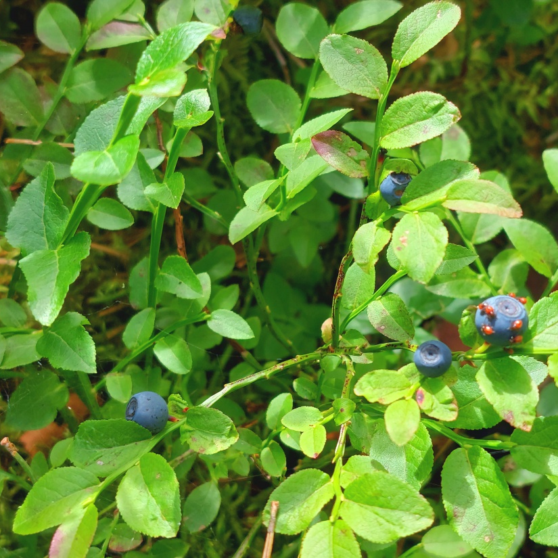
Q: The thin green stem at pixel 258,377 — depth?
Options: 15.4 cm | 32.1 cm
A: 15.4 cm
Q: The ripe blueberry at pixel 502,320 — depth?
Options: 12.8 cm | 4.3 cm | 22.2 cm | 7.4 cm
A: 12.8 cm
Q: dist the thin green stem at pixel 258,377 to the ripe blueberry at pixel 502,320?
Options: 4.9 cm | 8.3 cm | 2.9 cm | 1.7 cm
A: 4.9 cm
